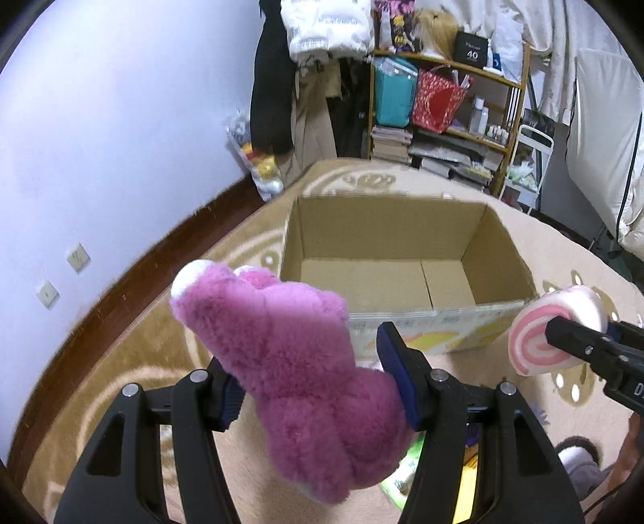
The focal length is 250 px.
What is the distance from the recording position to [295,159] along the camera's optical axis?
3.661 ft

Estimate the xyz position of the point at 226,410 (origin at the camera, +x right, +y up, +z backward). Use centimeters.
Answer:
(-2.9, -4.7, -6.4)

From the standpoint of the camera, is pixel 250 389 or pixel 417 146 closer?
pixel 250 389

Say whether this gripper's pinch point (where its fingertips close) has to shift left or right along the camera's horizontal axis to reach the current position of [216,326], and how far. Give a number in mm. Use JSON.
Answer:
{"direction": "left", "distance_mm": 31}

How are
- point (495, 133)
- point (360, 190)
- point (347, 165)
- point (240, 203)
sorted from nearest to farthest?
1. point (360, 190)
2. point (347, 165)
3. point (495, 133)
4. point (240, 203)

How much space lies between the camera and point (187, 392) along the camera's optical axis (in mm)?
63

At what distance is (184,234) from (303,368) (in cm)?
117.1

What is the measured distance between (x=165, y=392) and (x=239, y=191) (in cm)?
132.4

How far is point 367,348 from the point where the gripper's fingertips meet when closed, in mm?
112

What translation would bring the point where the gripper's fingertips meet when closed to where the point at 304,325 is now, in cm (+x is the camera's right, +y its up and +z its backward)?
(-0.4, 1.4, 5.0)

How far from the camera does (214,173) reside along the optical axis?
1.085m

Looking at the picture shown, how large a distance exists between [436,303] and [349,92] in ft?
3.751

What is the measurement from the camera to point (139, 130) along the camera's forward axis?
65.7 cm

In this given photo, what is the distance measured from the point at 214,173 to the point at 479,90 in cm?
138.5

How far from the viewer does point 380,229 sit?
0.966 feet

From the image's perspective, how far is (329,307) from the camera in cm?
8.8

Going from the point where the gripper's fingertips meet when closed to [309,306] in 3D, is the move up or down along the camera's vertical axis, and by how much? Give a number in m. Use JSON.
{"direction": "up", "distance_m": 0.020}

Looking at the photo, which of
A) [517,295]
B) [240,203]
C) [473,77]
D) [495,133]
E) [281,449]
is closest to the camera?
[281,449]

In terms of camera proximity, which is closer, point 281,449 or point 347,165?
point 281,449

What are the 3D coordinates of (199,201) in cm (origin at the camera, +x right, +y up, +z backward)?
(-57.4, 29.7, -108.0)

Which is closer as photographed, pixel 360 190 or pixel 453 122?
pixel 360 190

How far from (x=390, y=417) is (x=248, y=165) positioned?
1.245m

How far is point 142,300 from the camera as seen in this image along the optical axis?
0.866 metres

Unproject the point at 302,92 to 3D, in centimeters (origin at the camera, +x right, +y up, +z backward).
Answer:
(-6.9, 72.8, -87.7)

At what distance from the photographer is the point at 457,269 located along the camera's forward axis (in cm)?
32.3

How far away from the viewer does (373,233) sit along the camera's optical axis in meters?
0.300

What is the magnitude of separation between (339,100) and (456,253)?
1.019 meters
